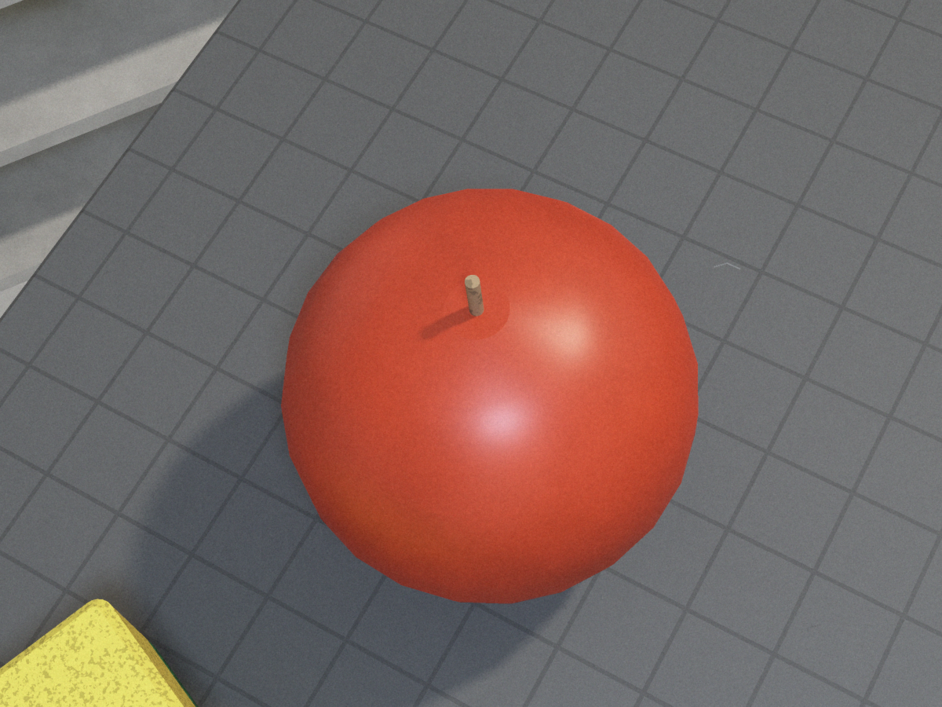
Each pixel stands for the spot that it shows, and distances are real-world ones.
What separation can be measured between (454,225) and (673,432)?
0.174 feet

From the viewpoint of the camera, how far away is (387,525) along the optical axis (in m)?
0.263

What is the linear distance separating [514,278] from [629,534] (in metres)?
0.051

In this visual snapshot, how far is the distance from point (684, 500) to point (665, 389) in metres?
0.057

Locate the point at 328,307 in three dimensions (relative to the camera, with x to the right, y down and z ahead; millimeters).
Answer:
(-25, -8, 270)

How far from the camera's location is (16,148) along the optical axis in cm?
113.6

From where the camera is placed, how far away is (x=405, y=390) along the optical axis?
255mm

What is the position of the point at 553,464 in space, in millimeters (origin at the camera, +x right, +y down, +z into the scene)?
(14, 19, 255)

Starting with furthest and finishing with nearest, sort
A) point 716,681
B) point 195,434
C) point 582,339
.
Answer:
1. point 195,434
2. point 716,681
3. point 582,339

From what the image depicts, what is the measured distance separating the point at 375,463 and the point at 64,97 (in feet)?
3.149

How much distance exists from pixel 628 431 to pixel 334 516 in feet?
0.182

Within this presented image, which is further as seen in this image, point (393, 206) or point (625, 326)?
point (393, 206)

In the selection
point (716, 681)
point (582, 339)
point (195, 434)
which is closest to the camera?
point (582, 339)

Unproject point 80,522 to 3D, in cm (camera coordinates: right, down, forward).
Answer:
(-8.3, 3.6, 32.5)

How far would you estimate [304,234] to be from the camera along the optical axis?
35.1 cm

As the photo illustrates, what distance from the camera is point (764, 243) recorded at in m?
0.341

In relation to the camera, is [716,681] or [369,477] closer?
[369,477]

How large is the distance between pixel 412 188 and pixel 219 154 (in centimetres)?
4.8

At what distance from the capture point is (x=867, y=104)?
0.354m

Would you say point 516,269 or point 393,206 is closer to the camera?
point 516,269

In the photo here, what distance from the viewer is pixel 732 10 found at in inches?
14.50

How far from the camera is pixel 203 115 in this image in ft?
1.203

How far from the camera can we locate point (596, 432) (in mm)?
256
